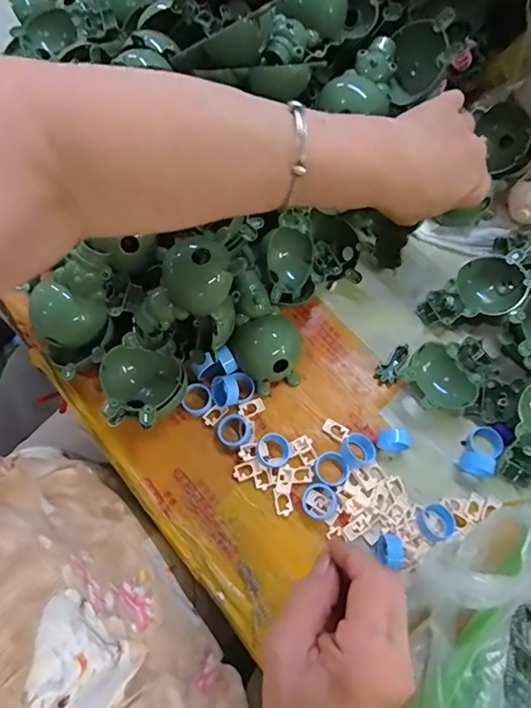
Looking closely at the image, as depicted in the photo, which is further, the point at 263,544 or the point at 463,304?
the point at 463,304

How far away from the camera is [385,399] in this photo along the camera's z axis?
40.1 centimetres

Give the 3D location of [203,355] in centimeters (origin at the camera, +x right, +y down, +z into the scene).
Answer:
(-5.1, 0.1, 38.3)

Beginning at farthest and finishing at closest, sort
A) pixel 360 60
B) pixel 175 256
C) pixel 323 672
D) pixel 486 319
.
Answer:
pixel 486 319 → pixel 360 60 → pixel 175 256 → pixel 323 672

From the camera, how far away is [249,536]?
354mm

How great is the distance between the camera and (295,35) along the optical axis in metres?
0.38

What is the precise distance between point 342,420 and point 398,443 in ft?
0.16

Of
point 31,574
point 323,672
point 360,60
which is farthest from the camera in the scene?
point 360,60

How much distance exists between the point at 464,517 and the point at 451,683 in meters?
0.11

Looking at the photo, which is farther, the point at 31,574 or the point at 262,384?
the point at 262,384

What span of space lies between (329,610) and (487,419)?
21.5 centimetres

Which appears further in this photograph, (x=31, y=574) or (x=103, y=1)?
(x=103, y=1)

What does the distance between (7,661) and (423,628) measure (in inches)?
10.18

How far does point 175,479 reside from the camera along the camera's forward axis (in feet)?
1.22

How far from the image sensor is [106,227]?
249mm

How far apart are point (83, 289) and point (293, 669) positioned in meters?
0.29

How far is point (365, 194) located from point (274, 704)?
0.976ft

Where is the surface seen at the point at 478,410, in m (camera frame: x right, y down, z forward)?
(0.181, 0.048, 0.391)

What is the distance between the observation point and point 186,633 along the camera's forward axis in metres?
0.30

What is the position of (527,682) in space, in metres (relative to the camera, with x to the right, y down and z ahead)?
(0.171, 0.214, 0.300)

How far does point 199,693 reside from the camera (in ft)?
0.98

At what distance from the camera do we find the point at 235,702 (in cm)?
28.8

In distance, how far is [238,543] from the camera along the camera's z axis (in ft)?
1.15
